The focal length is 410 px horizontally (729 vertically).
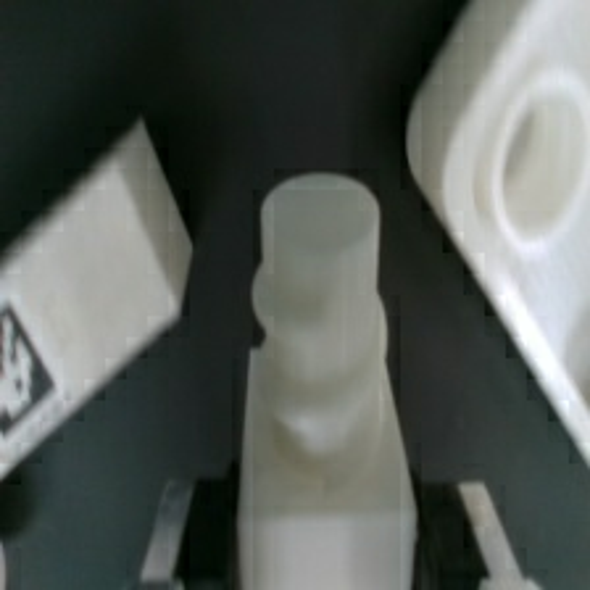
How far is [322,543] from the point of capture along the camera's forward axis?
7.9 centimetres

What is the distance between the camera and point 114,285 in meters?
0.119

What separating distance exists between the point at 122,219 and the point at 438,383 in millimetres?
129

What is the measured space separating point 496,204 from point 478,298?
50 mm

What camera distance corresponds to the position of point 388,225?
6.22 inches

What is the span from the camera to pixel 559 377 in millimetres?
145

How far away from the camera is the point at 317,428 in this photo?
77mm

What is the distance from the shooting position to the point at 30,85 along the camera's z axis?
0.436 feet

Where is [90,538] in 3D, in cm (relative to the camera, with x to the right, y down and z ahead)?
(-8.9, 6.0, 17.8)

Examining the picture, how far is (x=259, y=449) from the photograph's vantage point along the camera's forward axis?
0.274 feet

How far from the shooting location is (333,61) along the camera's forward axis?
0.464ft

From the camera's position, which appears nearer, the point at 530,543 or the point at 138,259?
the point at 138,259

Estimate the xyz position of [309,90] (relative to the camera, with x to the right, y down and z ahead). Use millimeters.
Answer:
(4, -39, 143)

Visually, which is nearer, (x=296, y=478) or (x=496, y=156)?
(x=296, y=478)

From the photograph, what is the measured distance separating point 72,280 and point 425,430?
0.460 feet

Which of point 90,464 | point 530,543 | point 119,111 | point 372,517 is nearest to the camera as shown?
point 372,517

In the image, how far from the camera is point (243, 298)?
15.9cm

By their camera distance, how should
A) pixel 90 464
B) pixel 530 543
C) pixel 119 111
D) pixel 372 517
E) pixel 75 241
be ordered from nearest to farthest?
pixel 372 517 → pixel 75 241 → pixel 119 111 → pixel 90 464 → pixel 530 543

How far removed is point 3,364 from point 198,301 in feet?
0.200

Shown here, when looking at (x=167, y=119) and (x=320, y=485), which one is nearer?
(x=320, y=485)

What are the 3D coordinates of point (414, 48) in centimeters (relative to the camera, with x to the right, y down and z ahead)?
(4.0, -4.7, 14.3)

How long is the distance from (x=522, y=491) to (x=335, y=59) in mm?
145

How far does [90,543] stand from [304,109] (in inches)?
5.39
